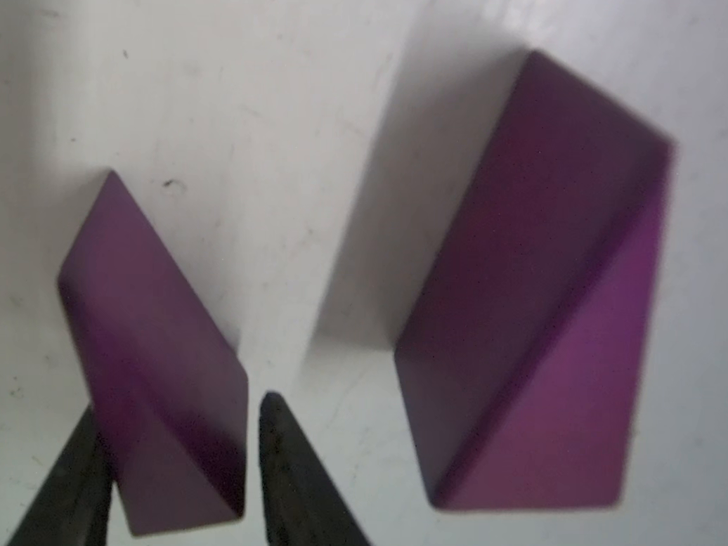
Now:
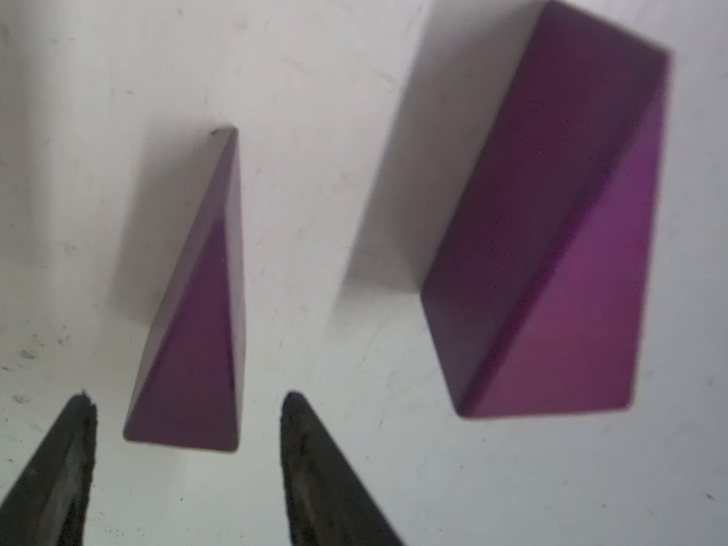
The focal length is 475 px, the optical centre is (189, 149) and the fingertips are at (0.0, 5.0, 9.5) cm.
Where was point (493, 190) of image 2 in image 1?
[471, 257]
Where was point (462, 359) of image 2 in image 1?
[437, 443]
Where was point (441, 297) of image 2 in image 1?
[415, 362]
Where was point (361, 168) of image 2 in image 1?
[329, 223]
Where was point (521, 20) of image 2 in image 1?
[501, 72]
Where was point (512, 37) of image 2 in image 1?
[491, 89]
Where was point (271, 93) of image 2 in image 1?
[229, 143]
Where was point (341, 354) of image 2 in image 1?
[311, 409]
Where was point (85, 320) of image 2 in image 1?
[36, 373]
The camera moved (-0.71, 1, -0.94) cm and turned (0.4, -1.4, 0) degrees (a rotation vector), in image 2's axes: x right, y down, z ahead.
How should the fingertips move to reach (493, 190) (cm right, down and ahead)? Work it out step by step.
Match in image 1: (471, 257)
Lens distortion: small
Corrected for the turn = (471, 257) rotated by (-0.4, 1.4, 0) degrees = (487, 262)
Disparity in y = 262 − 190 = 72 px
Pixels from centre = 262 − 149 = 113 px
Depth = (focal length × move down − pixels from centre × move ahead) ÷ disparity = (475 × 1 − 113 × (-0.94)) ÷ 72 = (475 − (-106.22)) ÷ 72 = 581.22 ÷ 72 = 8.1 cm
Right of the camera = (x − centre x) × depth ÷ focal length = (493 − 189) × 8.1 ÷ 475 = 5.2 cm
Down from the camera = (y − centre y) × depth ÷ focal length = (190 − 149) × 8.1 ÷ 475 = 0.7 cm
From the fingertips = (right, down, depth) − fingertips = (5.2, 0.7, 8.1) − (0.0, 5.0, 9.5) = (5.2, -4.3, -1.4) cm
Between the fingers? no
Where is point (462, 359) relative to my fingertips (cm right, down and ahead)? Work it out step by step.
Match in image 1: (437, 443)
Lens distortion: small
Corrected for the turn = (437, 443) rotated by (-0.4, 1.4, 0) degrees = (453, 452)
Disparity in y = 452 − 359 = 93 px
Pixels from centre = 452 − 149 = 303 px
Depth = (focal length × move down − pixels from centre × move ahead) ÷ disparity = (475 × 1 − 303 × (-0.94)) ÷ 93 = (475 − (-284.82)) ÷ 93 = 759.82 ÷ 93 = 8.2 cm
Right of the camera ≈ 4.7 cm
Down from the camera ≈ 3.4 cm
From the fingertips = (right, down, depth) − fingertips = (4.7, 3.4, 8.2) − (0.0, 5.0, 9.5) = (4.7, -1.6, -1.3) cm
Between the fingers? no
